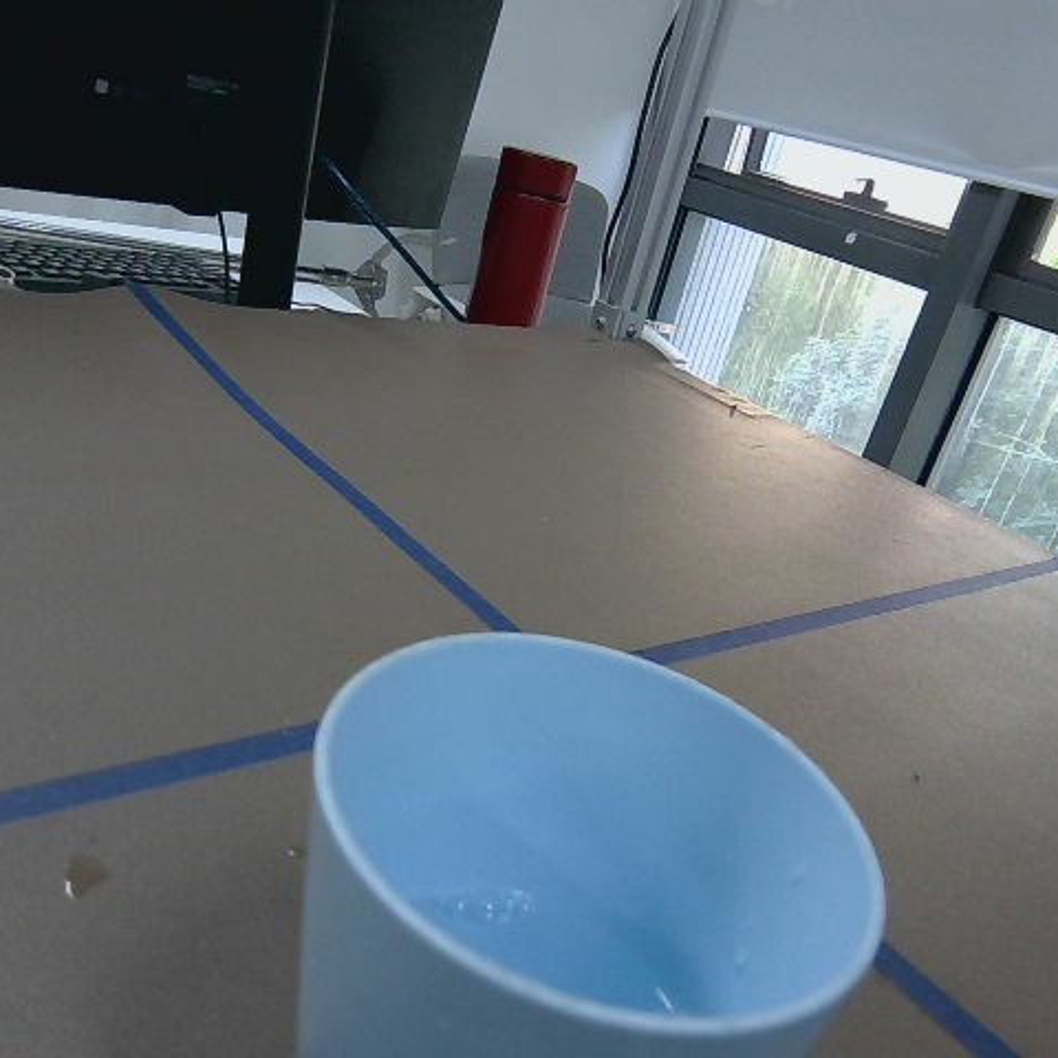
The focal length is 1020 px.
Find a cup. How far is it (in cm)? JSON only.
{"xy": [578, 858], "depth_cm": 17.8}
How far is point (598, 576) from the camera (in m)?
0.406
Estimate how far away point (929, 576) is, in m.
0.500
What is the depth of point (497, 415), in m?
0.564
